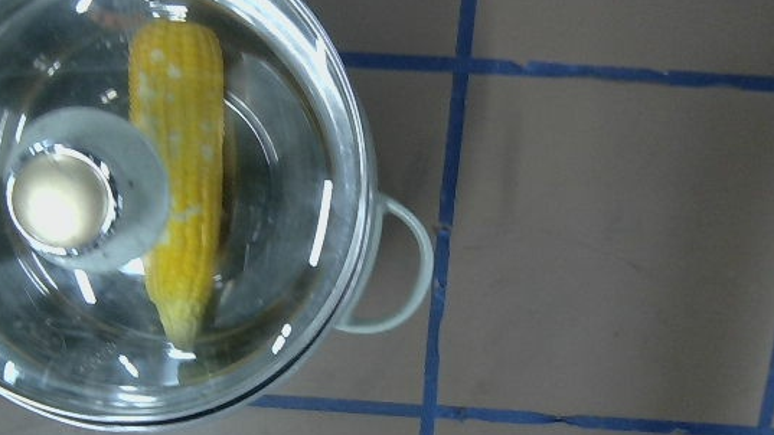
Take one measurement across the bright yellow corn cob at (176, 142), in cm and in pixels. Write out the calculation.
Actual size: about 17.7 cm
Opposite edges: (176, 22), (176, 346)
Apparent size = 346 - 22 = 324 px
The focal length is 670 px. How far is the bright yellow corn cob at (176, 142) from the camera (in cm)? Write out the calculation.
Distance = focal length * actual size / apparent size = 670 * 17.7 / 324 = 36.6 cm
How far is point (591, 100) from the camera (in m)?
0.430
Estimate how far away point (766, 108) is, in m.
0.428
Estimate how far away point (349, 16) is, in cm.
42.4
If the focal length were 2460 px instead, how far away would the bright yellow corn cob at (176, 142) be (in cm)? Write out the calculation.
Distance = focal length * actual size / apparent size = 2460 * 17.7 / 324 = 134.4 cm
